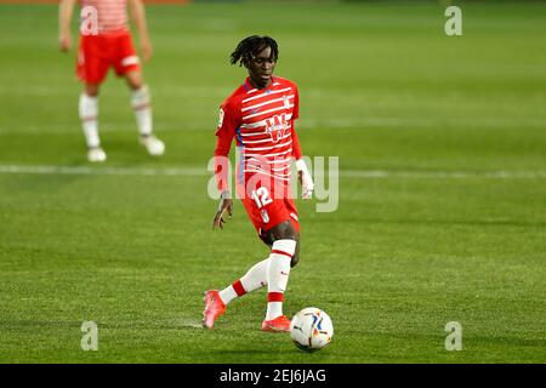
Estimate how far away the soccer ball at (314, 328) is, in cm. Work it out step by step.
Endpoints: (290, 329), (334, 329)
Actual size ~ 29.4 cm
Size in the image = 334 - 290 = 44 px
Focal length ~ 2560 px
Depth = focal length * actual size / size in the image = 2560 * 29.4 / 44 = 1710.5 cm
